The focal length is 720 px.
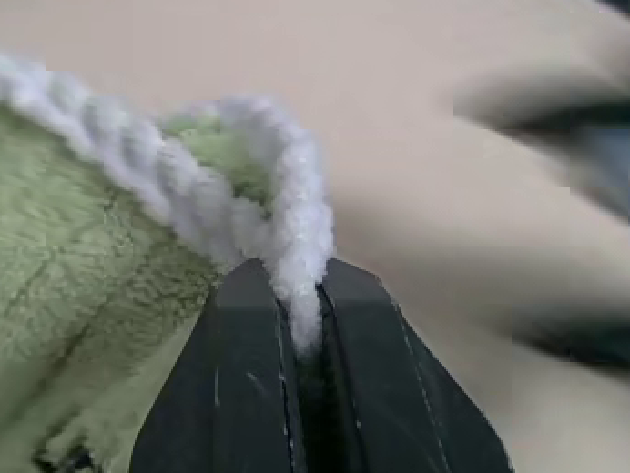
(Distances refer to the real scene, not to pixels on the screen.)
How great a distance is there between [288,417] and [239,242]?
1.67 inches

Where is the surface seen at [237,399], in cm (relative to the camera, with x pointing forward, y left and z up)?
(6.7, 0.7, -1.5)

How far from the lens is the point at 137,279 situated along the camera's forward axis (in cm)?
11.1

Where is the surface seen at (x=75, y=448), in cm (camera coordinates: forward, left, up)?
(10.5, 3.6, -3.2)

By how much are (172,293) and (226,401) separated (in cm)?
4.7

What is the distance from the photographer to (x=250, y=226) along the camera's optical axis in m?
0.104

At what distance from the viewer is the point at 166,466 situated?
0.062 m

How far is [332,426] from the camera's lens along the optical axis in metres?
0.071

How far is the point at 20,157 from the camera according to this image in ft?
0.368

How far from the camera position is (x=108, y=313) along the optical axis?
0.364ft

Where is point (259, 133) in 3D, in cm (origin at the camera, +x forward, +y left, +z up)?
(11.3, 0.9, 1.6)

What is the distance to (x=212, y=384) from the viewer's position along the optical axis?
6.8 centimetres

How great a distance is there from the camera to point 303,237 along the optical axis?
0.092 m

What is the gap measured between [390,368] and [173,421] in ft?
0.071

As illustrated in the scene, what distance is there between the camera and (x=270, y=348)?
2.87 inches

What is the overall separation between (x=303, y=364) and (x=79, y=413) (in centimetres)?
4.7

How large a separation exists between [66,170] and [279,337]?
56 millimetres

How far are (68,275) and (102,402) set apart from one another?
0.81 inches
